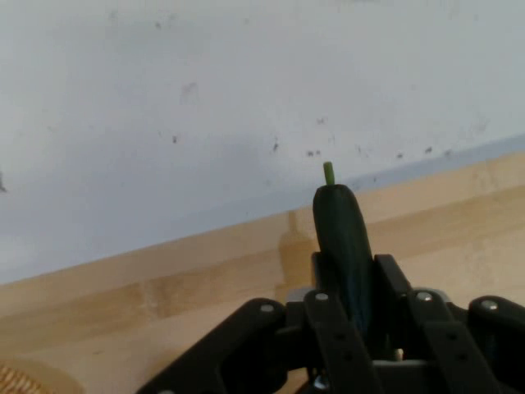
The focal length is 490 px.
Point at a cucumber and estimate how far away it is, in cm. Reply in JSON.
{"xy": [338, 217], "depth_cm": 18.9}
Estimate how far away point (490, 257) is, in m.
0.274
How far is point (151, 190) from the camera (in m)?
0.328
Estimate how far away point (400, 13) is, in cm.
34.9
